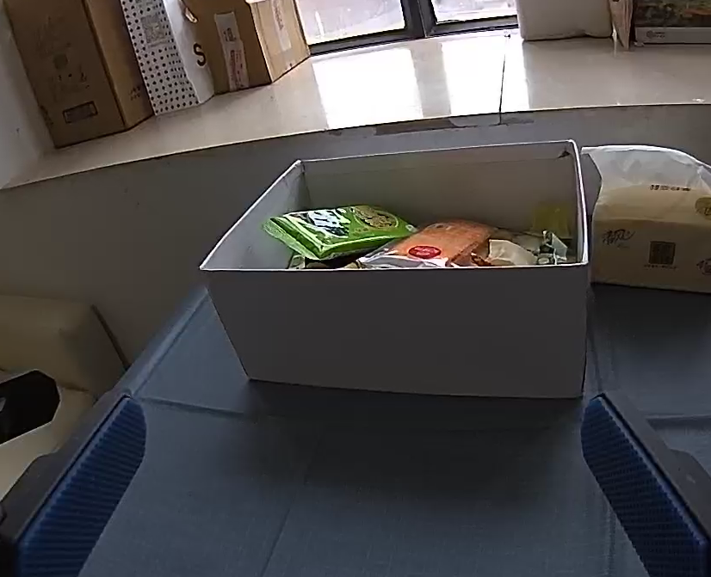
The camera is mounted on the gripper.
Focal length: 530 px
- Quick one: the spot at pixel [381, 346] nearer the lens than the spot at pixel [371, 506]? True or false?
- False
- Is the spot at pixel [253, 412] more in the foreground than the spot at pixel [377, 497]? True or false?
- False
- Looking at this photo, what's the depth of the spot at pixel [186, 387] (mm)?
- 475 mm
- For this image, determine the depth of the spot at pixel [669, 303]. Report lengths in mm.
- 411 mm
